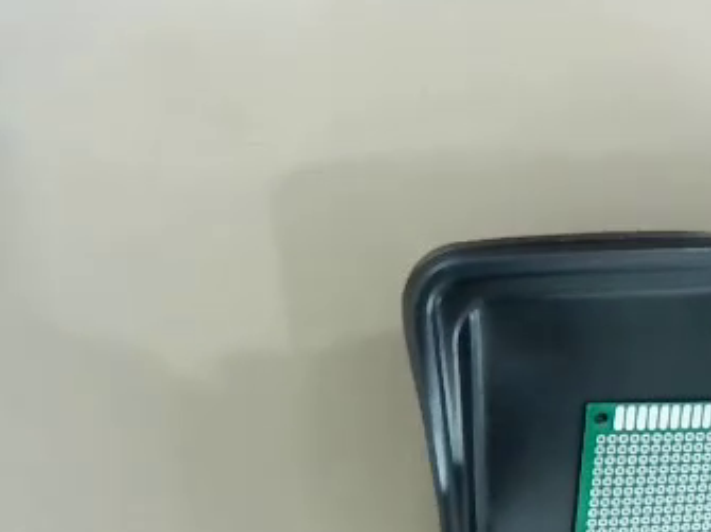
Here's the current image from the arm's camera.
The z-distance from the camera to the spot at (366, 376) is 5.9 in.
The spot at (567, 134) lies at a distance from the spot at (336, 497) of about 3.5 in.
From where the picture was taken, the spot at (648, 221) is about 5.6 in away.
